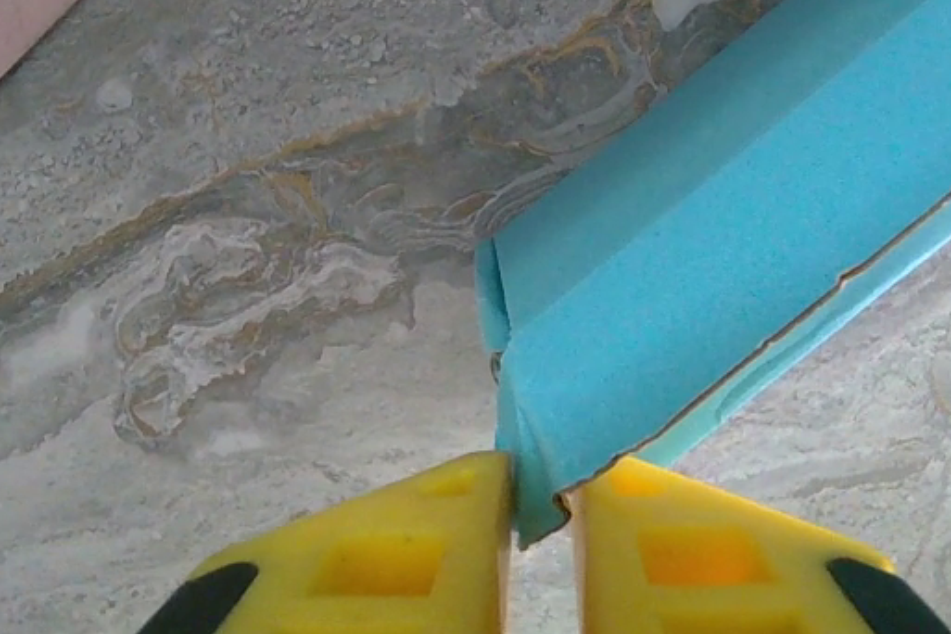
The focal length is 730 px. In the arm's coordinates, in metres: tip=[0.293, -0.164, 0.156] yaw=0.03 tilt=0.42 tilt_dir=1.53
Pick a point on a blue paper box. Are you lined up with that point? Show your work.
Blue paper box: pixel (798, 188)
Spot straight below the gripper: (538, 489)
Error right in the picture: about 0.037 m
Error up in the picture: about 0.038 m
Picture right, in the arm's axes = (cos(yaw), sin(yaw)) = (cos(0.03), sin(0.03)) = (1.000, 0.030)
Picture up, in the arm's axes = (-sin(yaw), cos(yaw)) = (-0.030, 1.000)
Move = error right * picture right + error up * picture up = 0.037 * (1.000, 0.030) + 0.038 * (-0.030, 1.000) = (0.036, 0.039) m
Target = tip + move = (0.293, -0.164) + (0.036, 0.039) = (0.329, -0.125) m
Length of the move = sqrt(0.036^2 + 0.039^2) = 0.053 m
Lined up (within 0.02 m)? 0.053 >= 0.02, so no
